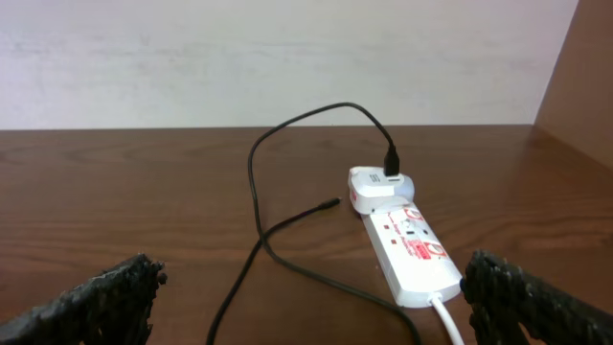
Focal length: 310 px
3D distance between the surface at (96,64) and the socket at (414,251) = 22.6 inches.
spatial distance the surface at (593,138) to the surface at (365,86) = 15.8 inches.
deeper object, the socket at (414,251) vs the surface at (520,310) = The socket at (414,251).
farthest of the surface at (337,289) and the surface at (96,64) = The surface at (96,64).
the wooden side panel at (584,66) camera distance = 21.3 inches.
the surface at (365,86) depth (from camera) = 23.2 inches.
